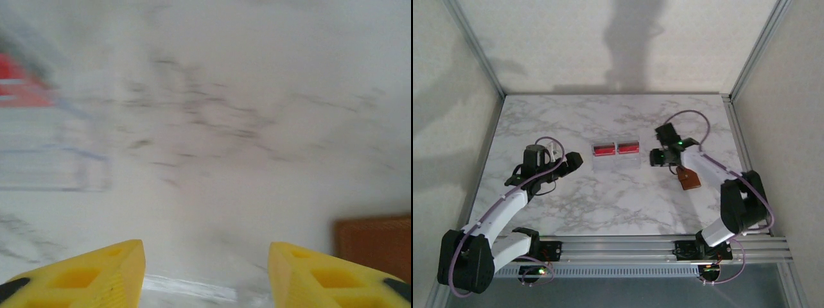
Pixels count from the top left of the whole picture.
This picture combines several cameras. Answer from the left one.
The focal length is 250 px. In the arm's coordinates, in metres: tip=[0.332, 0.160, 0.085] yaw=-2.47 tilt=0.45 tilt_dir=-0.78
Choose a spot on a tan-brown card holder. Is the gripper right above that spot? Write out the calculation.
Tan-brown card holder: pixel (375, 244)
Going straight down, the gripper lands at: (214, 211)
Gap right in the picture ≈ 0.103 m
Gap up in the picture ≈ -0.019 m
Picture right, in the arm's axes = (cos(yaw), sin(yaw)) = (cos(-2.47), sin(-2.47)) = (-0.783, -0.622)
Picture up, in the arm's axes = (-sin(yaw), cos(yaw)) = (0.622, -0.783)
Move = gap right × picture right + gap up × picture up = 0.103 × (-0.783, -0.622) + (-0.019) × (0.622, -0.783) = (-0.092, -0.049) m
Goal = tip + move = (0.332, 0.160) + (-0.092, -0.049) = (0.240, 0.111) m
Distance to move = √((-0.092)² + (-0.049)²) = 0.104 m
Lined up (within 0.02 m)? 0.104 ≥ 0.02, so no
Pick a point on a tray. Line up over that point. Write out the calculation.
Tray: pixel (39, 147)
Going straight down, the gripper lands at: (214, 211)
Gap right in the picture ≈ -0.123 m
Gap up in the picture ≈ 0.043 m
Picture right, in the arm's axes = (cos(yaw), sin(yaw)) = (cos(-2.47), sin(-2.47)) = (-0.783, -0.622)
Picture up, in the arm's axes = (-sin(yaw), cos(yaw)) = (0.622, -0.783)
Move = gap right × picture right + gap up × picture up = -0.123 × (-0.783, -0.622) + 0.043 × (0.622, -0.783) = (0.123, 0.043) m
Goal = tip + move = (0.332, 0.160) + (0.123, 0.043) = (0.455, 0.203) m
Distance to move = √(0.123² + 0.043²) = 0.130 m
Lined up already (within 0.02 m)? 0.130 ≥ 0.02, so no
